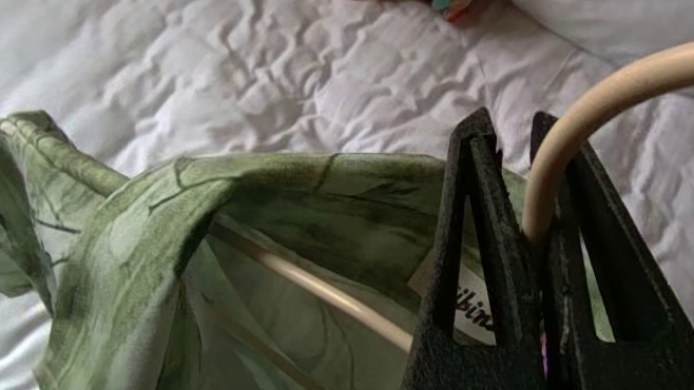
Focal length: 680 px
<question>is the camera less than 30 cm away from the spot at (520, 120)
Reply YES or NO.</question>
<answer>NO</answer>
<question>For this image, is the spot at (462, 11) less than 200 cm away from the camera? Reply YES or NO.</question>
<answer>YES</answer>
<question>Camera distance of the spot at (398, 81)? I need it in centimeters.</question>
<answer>81.7 cm</answer>
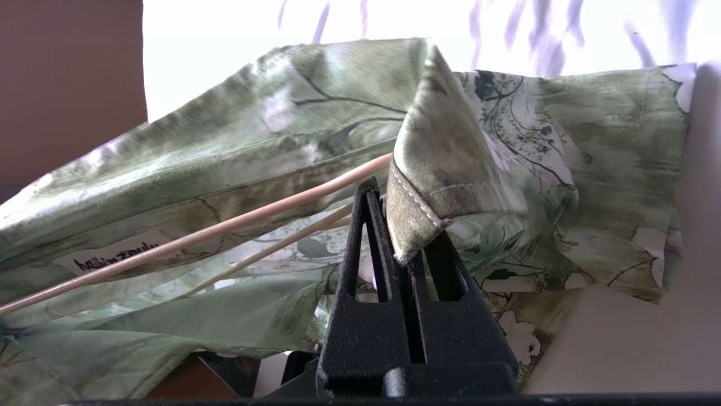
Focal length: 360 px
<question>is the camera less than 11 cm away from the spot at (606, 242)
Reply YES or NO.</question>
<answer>NO</answer>
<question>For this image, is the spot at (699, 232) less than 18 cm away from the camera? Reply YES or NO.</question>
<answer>NO</answer>
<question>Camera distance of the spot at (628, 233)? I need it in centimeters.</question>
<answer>25.0 cm</answer>
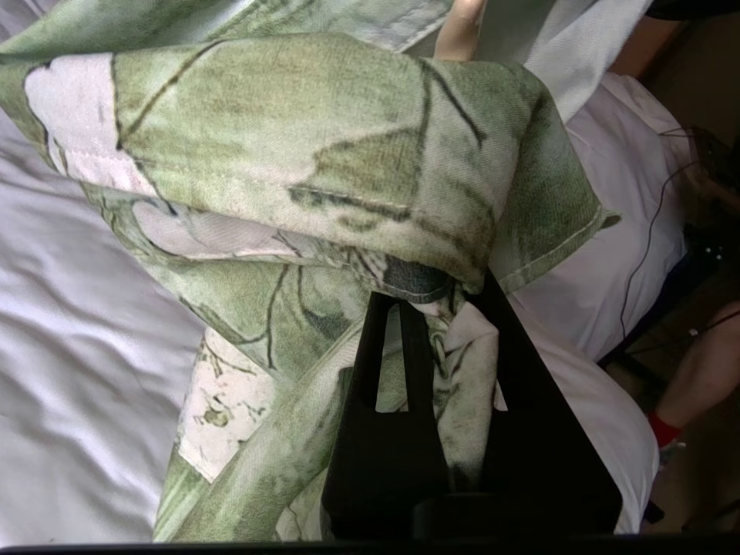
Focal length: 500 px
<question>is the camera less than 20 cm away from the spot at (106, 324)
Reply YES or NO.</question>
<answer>NO</answer>
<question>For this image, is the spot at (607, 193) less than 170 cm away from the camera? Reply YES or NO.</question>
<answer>YES</answer>
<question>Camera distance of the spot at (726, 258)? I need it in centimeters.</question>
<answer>104.4 cm</answer>
